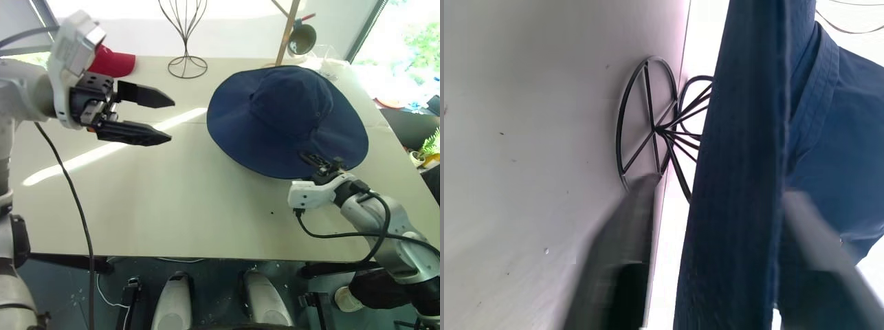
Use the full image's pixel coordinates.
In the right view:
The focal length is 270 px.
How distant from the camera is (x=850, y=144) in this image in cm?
16.1

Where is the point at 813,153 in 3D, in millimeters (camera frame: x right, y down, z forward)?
(88, -6, 156)

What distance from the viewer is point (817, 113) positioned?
151 millimetres

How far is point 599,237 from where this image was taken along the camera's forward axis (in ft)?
0.22

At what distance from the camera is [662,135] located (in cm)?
31.8

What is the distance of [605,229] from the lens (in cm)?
7.0

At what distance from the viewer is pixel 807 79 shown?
0.505ft

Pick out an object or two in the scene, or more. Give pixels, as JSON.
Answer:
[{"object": "hat stand", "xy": [651, 127]}]

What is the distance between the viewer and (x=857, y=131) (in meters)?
0.17

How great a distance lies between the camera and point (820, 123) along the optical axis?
0.492 ft
